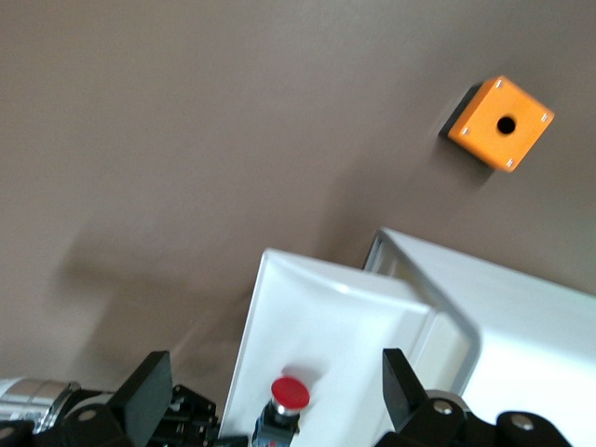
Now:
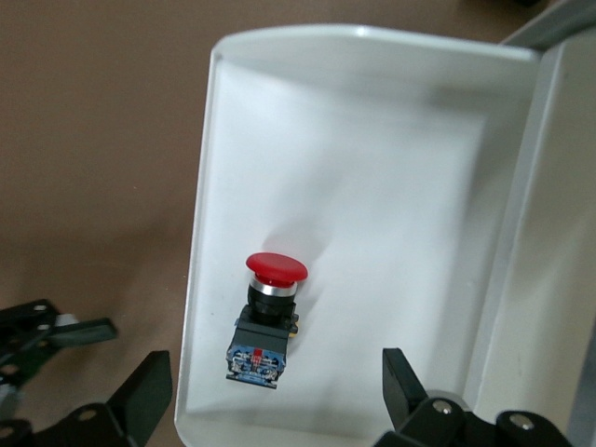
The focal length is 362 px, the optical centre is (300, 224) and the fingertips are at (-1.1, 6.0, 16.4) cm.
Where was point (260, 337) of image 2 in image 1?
[275, 436]
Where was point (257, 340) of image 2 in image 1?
[273, 437]
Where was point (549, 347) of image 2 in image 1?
out of view
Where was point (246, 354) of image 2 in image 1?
[265, 443]
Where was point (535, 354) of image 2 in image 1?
out of view
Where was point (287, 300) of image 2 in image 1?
[294, 416]
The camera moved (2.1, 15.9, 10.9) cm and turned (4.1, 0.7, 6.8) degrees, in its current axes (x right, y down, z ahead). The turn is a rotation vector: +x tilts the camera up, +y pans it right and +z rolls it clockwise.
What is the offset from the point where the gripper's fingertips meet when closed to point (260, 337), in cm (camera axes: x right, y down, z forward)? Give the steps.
Match in image 1: (275, 436)
Lens distortion: small
Corrected for the turn = (275, 436) rotated by (-4.1, -0.7, -6.8) degrees = (297, 474)
Shift in y = 474 − 337 = 137 px
Pixels from centre = 474 − 224 = 250 px
Depth = (focal length × move down − pixels from centre × move ahead) / shift = (362 × 15.9 − 250 × 10.9) / 137 = (5755.8 − 2725) / 137 = 3030.8 / 137 = 22.1 cm
Right of the camera = (x − centre x) × depth / focal length = (260 − 300) × 22.1 / 362 = -2.4 cm
Down from the camera = (y − centre y) × depth / focal length = (337 − 224) × 22.1 / 362 = 6.9 cm
Offset = (right, down, depth) − fingertips = (-2.4, 6.9, 22.1) − (-1.1, 6.0, 16.4) = (-1.3, 0.9, 5.7) cm
Would the fingertips close on that exact spot? no
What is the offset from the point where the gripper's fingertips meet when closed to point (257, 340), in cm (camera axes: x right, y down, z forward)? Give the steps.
Match in image 1: (273, 437)
Lens distortion: small
Corrected for the turn = (273, 437) rotated by (-4.1, -0.7, -6.8) degrees = (295, 476)
Shift in y = 476 − 340 = 136 px
Pixels from centre = 476 − 224 = 252 px
Depth = (focal length × move down − pixels from centre × move ahead) / shift = (362 × 15.9 − 252 × 10.9) / 136 = (5755.8 − 2746.8) / 136 = 3009 / 136 = 22.1 cm
Right of the camera = (x − centre x) × depth / focal length = (257 − 300) × 22.1 / 362 = -2.6 cm
Down from the camera = (y − centre y) × depth / focal length = (340 − 224) × 22.1 / 362 = 7.1 cm
Offset = (right, down, depth) − fingertips = (-2.6, 7.1, 22.1) − (-1.1, 6.0, 16.4) = (-1.5, 1.1, 5.7) cm
Would the fingertips close on that exact spot? no
